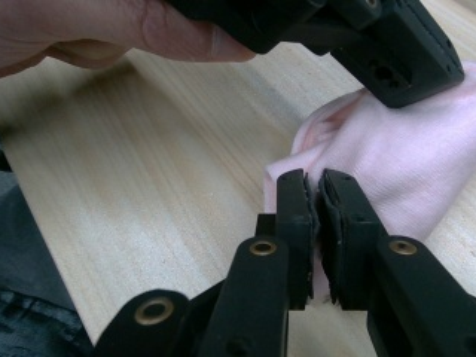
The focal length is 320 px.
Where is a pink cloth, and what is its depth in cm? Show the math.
Position in the image: (408, 149)
Endpoints: (328, 104), (456, 193)
Size in pixels = sqrt((456 - 328)**2 + (193 - 104)**2) = 156 px
Actual size ~ 4.8 cm
Distance = focal length * actual size / size in pixels = 320 * 4.8 / 156 = 9.8 cm
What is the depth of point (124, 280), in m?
0.118
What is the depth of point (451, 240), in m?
0.116
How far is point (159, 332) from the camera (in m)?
0.050
